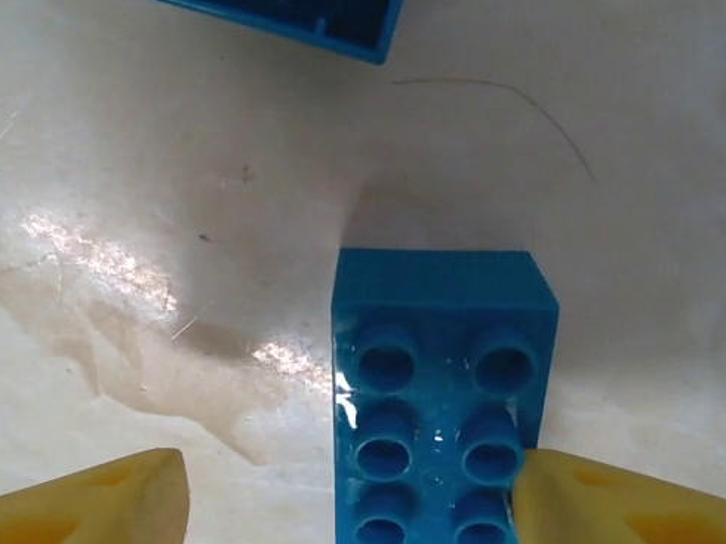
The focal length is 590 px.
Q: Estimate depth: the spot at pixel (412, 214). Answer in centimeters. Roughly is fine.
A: 10
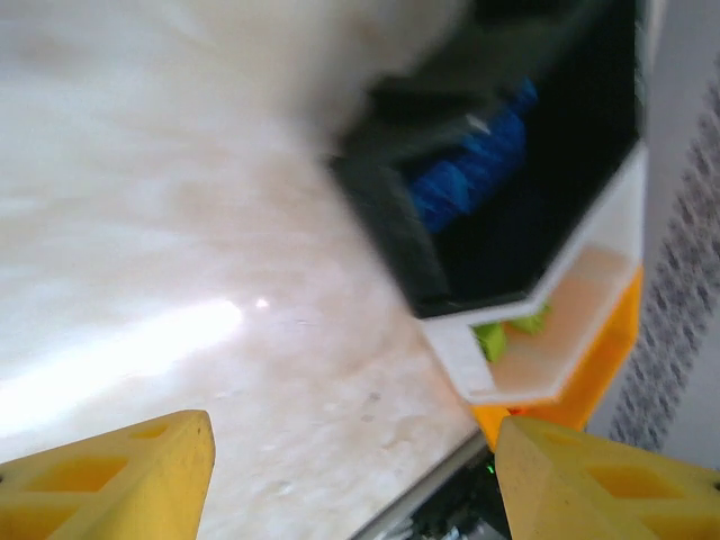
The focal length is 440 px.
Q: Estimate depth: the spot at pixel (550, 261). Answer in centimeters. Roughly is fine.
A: 24
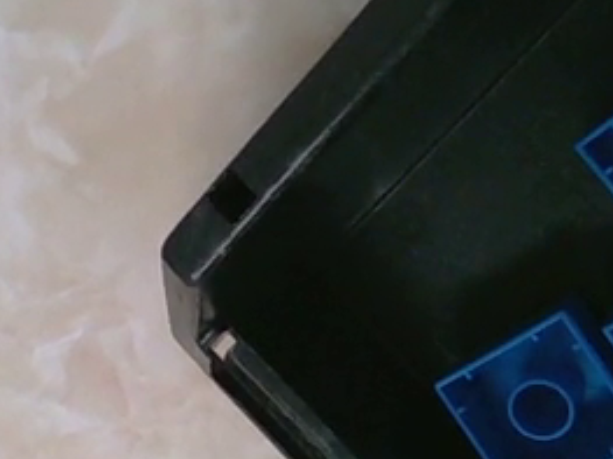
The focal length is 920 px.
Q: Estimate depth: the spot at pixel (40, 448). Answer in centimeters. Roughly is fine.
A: 28
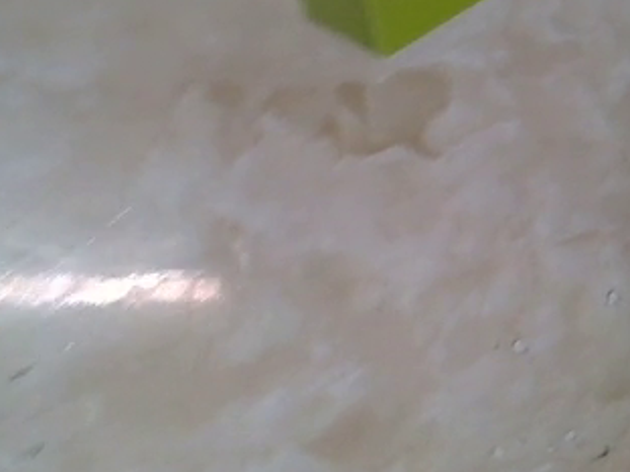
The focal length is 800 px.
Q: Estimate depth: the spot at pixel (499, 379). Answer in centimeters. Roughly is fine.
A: 31
